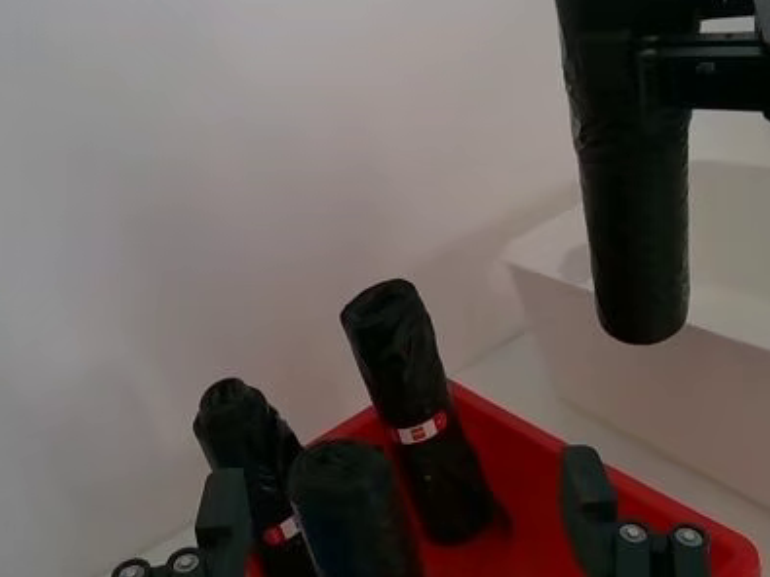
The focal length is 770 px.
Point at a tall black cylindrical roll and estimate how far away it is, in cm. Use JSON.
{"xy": [388, 324], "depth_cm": 38.9}
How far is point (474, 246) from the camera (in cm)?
61.7
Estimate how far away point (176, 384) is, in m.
0.516
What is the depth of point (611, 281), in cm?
29.6
